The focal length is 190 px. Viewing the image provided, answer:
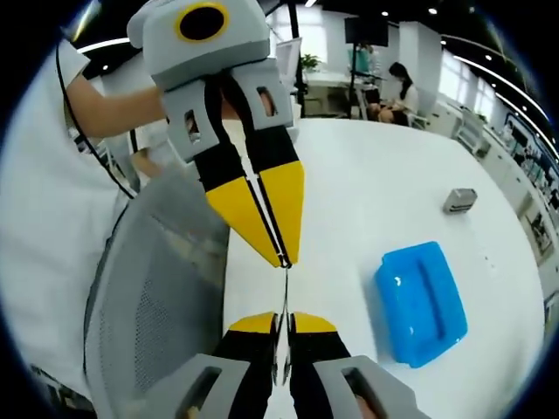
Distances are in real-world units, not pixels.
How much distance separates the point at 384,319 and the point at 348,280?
86mm

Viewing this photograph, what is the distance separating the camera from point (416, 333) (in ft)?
0.621

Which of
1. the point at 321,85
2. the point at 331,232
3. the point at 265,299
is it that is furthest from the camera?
the point at 321,85

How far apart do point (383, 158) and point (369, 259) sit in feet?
1.137

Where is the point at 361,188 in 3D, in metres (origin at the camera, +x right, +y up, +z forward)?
(0.177, 0.077, 0.383)

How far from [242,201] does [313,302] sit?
0.690 feet

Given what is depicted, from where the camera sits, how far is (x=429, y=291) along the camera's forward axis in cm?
22.3

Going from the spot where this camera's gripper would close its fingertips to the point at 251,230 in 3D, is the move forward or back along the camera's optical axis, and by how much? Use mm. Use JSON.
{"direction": "back", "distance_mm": 38}

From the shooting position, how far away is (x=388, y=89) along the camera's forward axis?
152.1cm

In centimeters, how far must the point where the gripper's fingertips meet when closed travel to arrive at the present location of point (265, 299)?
13.9

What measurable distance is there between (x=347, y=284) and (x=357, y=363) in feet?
0.742

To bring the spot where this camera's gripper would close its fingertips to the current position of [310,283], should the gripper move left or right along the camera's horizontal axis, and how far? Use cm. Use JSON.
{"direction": "right", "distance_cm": 3.9}

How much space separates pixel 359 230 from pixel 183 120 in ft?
1.029

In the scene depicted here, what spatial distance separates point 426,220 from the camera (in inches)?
12.50

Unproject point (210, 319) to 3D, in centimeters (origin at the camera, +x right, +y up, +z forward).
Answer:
(-11.8, -15.9, 26.2)

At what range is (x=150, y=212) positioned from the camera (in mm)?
233

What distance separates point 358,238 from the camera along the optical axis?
305mm

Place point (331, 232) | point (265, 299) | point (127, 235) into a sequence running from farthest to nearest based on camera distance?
point (331, 232)
point (265, 299)
point (127, 235)

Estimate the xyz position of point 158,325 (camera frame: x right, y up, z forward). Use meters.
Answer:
(-0.166, -0.137, 0.181)

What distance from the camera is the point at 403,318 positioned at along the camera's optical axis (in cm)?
17.1

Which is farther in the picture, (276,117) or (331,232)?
(331,232)

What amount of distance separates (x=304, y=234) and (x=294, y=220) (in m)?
0.230

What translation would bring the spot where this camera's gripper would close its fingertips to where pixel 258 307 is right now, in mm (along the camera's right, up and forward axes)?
(-38, -59, 120)

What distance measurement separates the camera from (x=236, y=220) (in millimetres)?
87

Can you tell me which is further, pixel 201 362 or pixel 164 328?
pixel 164 328

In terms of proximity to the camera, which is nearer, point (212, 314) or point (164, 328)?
point (164, 328)

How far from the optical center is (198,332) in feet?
0.756
